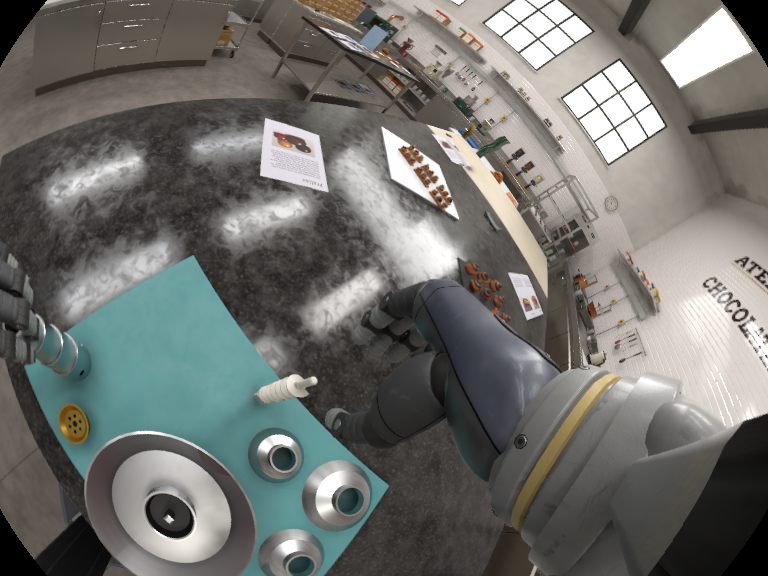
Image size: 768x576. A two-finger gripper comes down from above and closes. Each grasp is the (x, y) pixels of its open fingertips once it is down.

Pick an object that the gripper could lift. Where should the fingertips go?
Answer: [[283, 378], [317, 390]]

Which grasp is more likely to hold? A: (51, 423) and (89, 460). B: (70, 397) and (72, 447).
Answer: B

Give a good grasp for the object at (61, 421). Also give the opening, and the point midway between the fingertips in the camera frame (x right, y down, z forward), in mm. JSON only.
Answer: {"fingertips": [[73, 397], [83, 450]], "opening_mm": 80, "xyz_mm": [-439, 194, 156]}

